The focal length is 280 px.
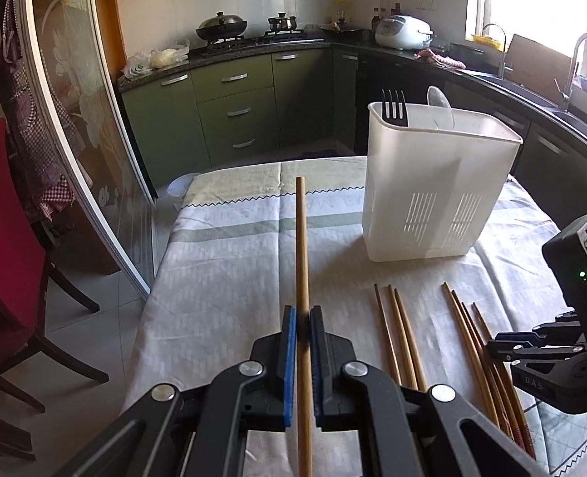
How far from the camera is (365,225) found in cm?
28.5

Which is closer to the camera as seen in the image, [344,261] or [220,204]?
[344,261]

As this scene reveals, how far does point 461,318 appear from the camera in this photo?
230 mm

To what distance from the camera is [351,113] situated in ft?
5.143

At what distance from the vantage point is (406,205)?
232 millimetres

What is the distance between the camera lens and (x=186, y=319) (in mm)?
257

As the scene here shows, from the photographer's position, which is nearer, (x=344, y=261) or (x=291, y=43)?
(x=344, y=261)

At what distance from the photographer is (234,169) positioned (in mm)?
451

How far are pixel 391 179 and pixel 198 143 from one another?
5.152ft

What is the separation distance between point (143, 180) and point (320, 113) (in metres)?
1.198

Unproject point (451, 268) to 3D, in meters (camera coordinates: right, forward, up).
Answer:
(0.176, 0.277, -0.032)

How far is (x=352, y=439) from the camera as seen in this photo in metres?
0.170

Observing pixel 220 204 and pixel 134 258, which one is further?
pixel 134 258

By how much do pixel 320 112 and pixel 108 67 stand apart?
1355mm

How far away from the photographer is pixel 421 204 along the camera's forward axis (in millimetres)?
230

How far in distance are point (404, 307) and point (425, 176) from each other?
12.5 cm

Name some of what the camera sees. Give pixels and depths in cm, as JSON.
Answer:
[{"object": "white slotted utensil holder", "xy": [435, 185], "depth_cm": 21.4}, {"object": "pale spoon", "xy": [440, 108], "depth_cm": 21.7}, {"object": "pale wooden chopstick", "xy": [302, 244], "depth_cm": 13.9}, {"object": "black fork", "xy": [395, 108], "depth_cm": 22.1}]

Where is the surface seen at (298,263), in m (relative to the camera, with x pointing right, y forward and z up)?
(0.003, 0.134, -0.012)
